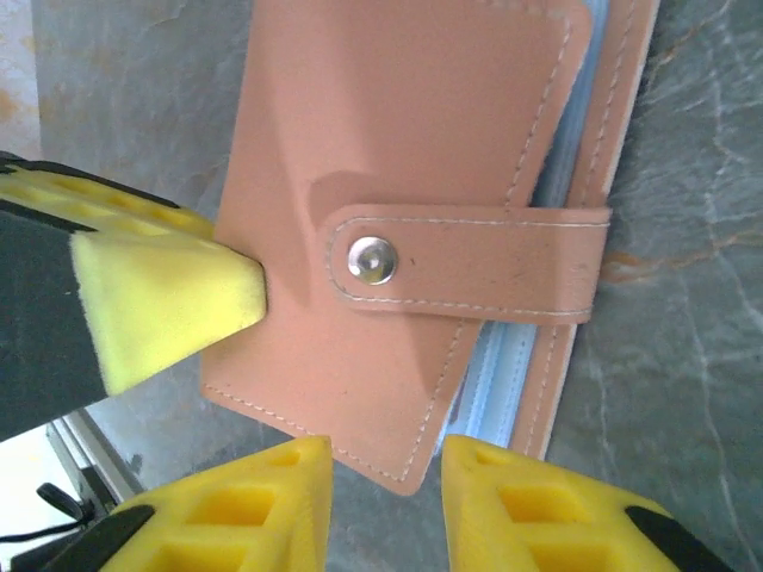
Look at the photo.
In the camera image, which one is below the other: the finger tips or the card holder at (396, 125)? The finger tips
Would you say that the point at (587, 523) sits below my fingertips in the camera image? Yes
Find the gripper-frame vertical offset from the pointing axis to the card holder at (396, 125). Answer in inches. 2.4 up
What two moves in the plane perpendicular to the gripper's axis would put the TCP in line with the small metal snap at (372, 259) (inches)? 0.1 left; 1.4 up
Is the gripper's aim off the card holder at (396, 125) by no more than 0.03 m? No
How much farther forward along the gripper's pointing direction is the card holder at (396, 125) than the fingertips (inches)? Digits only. 1.0
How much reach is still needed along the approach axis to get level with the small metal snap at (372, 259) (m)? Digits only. 0.017
